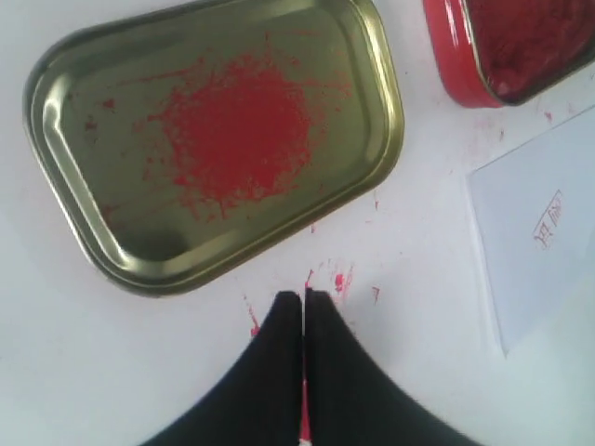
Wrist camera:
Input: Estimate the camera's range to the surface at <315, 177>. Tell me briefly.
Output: 7.4 in or so.
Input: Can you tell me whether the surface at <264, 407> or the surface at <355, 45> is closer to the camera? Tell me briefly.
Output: The surface at <264, 407> is closer.
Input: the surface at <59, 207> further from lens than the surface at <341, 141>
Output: no
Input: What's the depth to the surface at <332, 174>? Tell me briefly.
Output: 7.5 in, roughly.
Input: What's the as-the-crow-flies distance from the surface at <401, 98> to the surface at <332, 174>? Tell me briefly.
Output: I get 2.0 in.
